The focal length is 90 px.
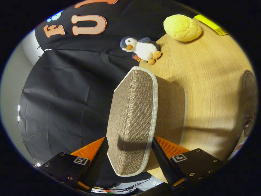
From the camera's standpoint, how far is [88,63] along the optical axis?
0.82 meters

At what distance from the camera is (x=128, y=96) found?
6.27 inches

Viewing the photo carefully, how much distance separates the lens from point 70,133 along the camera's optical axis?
0.66 m

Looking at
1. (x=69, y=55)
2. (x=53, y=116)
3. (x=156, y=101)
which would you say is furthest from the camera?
(x=69, y=55)

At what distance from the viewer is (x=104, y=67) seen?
86.1cm

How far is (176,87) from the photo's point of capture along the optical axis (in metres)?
0.23

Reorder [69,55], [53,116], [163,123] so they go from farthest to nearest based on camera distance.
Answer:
1. [69,55]
2. [53,116]
3. [163,123]

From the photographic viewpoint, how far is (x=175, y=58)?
0.31 m

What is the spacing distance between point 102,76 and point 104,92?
0.21 metres

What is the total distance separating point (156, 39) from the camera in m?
0.52

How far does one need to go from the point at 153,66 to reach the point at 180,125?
0.39 metres

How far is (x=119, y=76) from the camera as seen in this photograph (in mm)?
912

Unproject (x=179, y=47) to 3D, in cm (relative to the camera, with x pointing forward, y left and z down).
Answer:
(28.4, -21.1, -25.0)

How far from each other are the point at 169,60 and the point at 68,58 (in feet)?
3.44

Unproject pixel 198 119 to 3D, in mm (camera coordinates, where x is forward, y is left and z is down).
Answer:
(181, -181, 64)

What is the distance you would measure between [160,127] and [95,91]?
0.78 metres

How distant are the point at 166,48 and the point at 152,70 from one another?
172 millimetres

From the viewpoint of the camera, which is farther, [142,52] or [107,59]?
[107,59]

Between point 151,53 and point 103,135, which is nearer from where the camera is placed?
point 151,53

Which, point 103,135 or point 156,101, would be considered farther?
point 103,135

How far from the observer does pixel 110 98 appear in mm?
853

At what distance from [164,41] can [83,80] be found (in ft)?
2.65

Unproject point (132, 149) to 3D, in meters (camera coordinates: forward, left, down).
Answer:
(0.127, -0.004, 0.098)
